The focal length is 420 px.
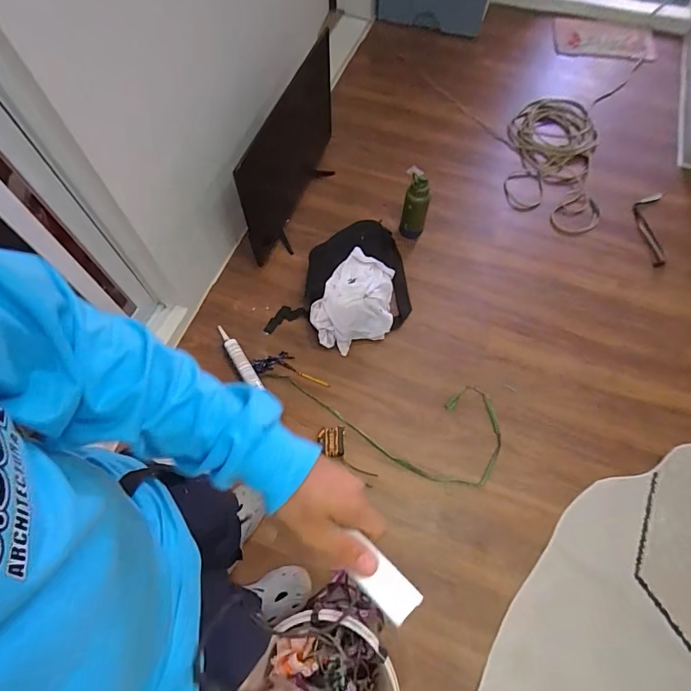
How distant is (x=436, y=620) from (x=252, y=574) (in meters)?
0.517

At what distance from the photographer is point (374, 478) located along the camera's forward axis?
1297 mm

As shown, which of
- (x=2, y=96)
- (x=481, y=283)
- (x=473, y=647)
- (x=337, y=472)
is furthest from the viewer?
(x=481, y=283)

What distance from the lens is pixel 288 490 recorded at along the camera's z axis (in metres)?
0.348

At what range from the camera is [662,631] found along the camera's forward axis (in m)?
1.117

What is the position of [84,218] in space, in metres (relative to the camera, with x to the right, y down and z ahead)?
(-0.661, -0.322, 1.069)

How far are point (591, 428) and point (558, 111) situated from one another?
1692 mm

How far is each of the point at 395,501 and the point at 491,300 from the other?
83.9 centimetres

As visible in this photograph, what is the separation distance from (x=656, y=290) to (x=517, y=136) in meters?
0.996

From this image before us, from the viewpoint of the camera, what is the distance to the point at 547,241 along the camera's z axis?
5.751ft

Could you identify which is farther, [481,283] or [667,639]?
[481,283]

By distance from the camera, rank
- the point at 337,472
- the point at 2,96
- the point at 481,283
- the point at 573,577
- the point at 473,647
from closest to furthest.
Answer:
1. the point at 337,472
2. the point at 2,96
3. the point at 473,647
4. the point at 573,577
5. the point at 481,283

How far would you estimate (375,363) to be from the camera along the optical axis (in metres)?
1.445

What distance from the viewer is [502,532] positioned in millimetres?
1202

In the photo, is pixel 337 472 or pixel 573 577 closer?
pixel 337 472

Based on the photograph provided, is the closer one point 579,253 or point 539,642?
point 539,642

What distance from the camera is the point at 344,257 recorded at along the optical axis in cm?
140.6

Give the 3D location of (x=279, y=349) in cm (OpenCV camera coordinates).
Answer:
(-23.0, 1.4, 146.6)

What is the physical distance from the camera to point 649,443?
4.546 feet

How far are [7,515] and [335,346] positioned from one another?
4.197 feet

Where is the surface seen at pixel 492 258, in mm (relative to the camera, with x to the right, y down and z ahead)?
(603, -357, 1728)

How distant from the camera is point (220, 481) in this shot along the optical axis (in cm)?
35.6

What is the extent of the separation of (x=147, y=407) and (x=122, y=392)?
0.022m
